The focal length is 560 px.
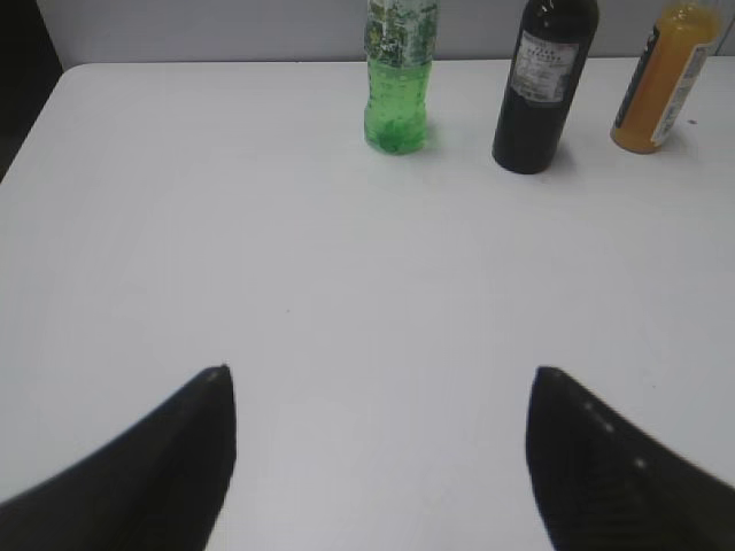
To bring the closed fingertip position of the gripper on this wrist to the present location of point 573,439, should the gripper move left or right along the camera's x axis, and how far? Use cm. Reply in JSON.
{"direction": "right", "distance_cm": 3.2}

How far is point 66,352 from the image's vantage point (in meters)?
0.361

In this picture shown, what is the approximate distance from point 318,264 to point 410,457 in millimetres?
161

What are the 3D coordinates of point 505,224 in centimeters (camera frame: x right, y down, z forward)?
(11.0, -2.9, 46.0)

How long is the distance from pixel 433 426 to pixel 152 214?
0.919 feet

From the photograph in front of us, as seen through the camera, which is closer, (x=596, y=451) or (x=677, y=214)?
(x=596, y=451)

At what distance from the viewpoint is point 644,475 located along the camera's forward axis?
7.8 centimetres

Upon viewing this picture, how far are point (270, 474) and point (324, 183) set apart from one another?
0.849ft

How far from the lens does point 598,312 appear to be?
1.303 ft

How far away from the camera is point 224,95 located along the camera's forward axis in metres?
0.587

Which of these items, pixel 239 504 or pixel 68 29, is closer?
pixel 239 504

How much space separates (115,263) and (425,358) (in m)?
0.236

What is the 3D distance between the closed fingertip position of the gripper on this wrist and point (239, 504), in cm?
21.6

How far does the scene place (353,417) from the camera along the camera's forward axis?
0.335 m

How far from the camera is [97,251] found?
16.65 inches

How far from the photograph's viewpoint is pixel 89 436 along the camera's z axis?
0.322m

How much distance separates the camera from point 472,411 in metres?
0.341

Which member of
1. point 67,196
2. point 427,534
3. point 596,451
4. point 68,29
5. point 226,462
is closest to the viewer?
point 596,451

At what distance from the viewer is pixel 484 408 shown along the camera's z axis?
1.122ft

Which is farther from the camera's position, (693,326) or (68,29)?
(68,29)

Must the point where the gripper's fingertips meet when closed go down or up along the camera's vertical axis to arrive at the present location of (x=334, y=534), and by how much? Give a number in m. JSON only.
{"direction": "down", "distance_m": 0.108}

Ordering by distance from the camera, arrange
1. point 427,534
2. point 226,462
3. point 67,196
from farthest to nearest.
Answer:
point 67,196 → point 427,534 → point 226,462

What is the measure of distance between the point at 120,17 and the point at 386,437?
53.1 centimetres

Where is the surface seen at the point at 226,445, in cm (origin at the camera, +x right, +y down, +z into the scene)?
(-2.9, 3.7, 11.2)

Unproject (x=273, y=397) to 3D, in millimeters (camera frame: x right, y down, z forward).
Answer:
(-59, 84, 343)

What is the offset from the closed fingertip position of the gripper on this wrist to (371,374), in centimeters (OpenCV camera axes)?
(-0.2, 4.1, 23.6)

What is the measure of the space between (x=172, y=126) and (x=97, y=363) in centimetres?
26.9
